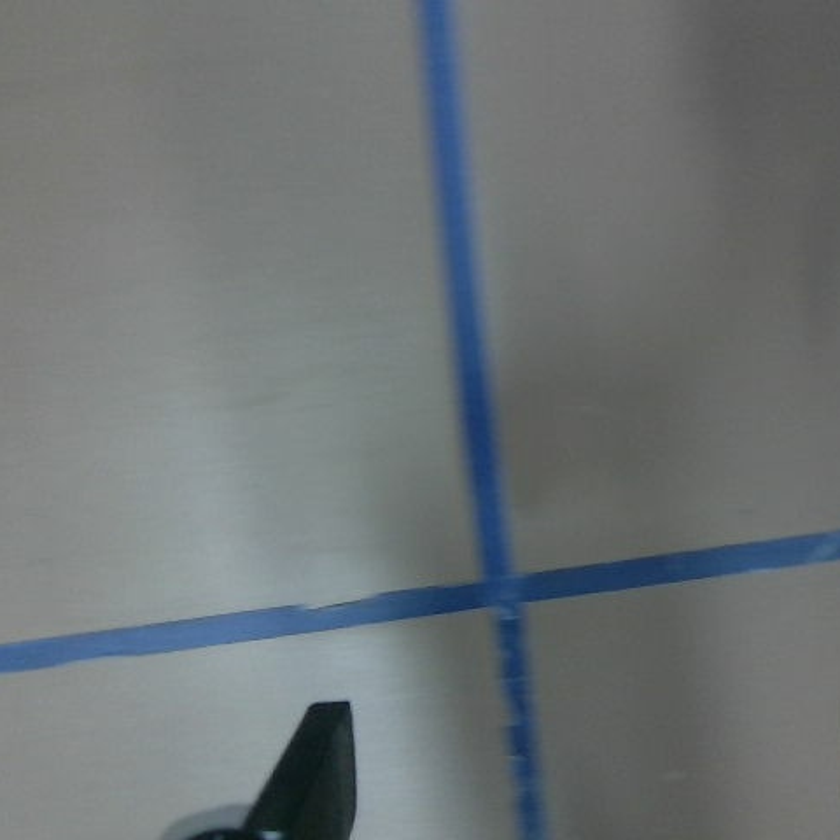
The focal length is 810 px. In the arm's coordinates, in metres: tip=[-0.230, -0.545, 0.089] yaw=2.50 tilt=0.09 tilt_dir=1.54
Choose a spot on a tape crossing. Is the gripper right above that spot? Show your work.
Tape crossing: pixel (497, 590)
Where the gripper would land: (556, 550)
Error right in the image ~ -0.018 m
Error up in the image ~ -0.012 m
Image right, in the arm's axes = (cos(yaw), sin(yaw)) = (cos(2.50), sin(2.50)) = (-0.801, 0.598)
Image up, in the arm's axes = (-sin(yaw), cos(yaw)) = (-0.598, -0.801)
Move = error right * image right + error up * image up = -0.018 * (-0.801, 0.598) + (-0.012) * (-0.598, -0.801) = (0.022, -0.001) m
Goal = tip + move = (-0.230, -0.545) + (0.022, -0.001) = (-0.208, -0.546) m
Distance to move = sqrt(0.022**2 + (-0.001)**2) = 0.022 m
Lined up (within 0.02 m)? 0.022 >= 0.02, so no
